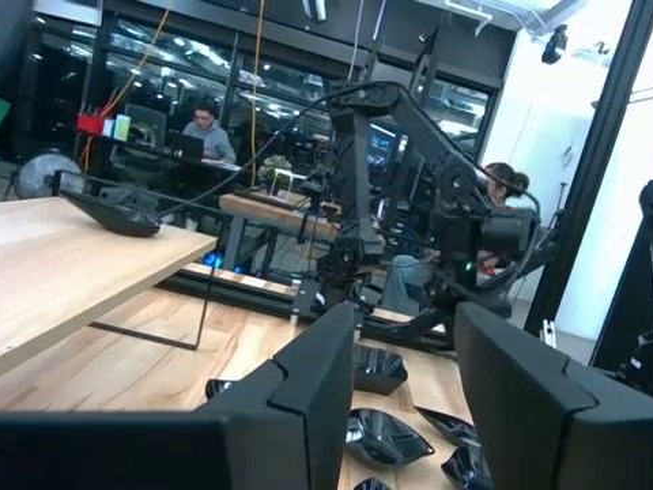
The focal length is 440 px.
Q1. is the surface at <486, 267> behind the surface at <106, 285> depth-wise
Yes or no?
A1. Yes

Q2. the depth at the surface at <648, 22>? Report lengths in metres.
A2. 0.650

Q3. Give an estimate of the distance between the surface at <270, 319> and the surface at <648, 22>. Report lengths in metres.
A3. 0.773

